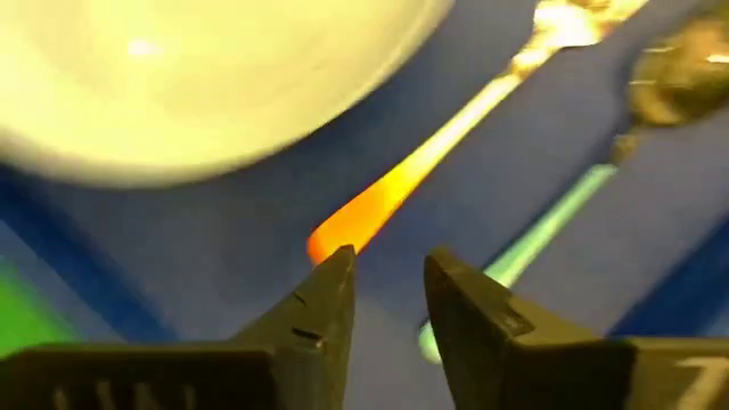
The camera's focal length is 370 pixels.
Considering only the image's vertical axis, to reach the blue-handled spoon at (547, 228), which way does the plate at (205, 79) need to move?
down
In the picture, would the blue-handled spoon at (547, 228) be moved right or left to get to the orange-handled fork at (387, 199)?
left
to line up with the plate at (205, 79), should the gripper go left or right?
left
